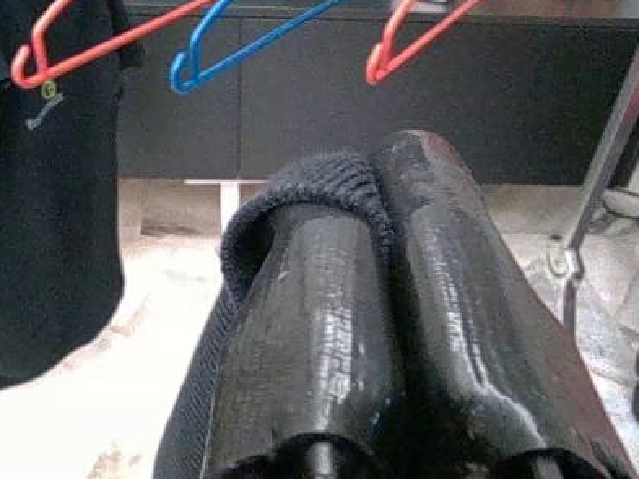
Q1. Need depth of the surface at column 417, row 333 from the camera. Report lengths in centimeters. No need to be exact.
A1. 6 cm

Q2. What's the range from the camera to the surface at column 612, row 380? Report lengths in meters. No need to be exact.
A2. 1.24 m

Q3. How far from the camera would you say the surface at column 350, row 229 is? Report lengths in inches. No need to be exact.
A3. 3 in

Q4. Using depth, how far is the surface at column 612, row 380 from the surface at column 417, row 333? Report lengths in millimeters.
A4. 1302 mm

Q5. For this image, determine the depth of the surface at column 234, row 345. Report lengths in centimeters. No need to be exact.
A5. 6 cm

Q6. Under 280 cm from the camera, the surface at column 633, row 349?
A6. yes

